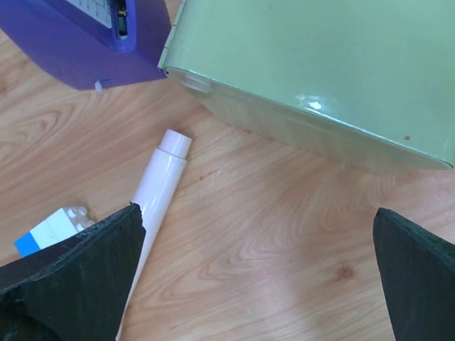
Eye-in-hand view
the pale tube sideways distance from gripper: Left by 0.092 m.
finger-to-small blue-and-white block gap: 0.288 m.
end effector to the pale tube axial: 0.142 m.
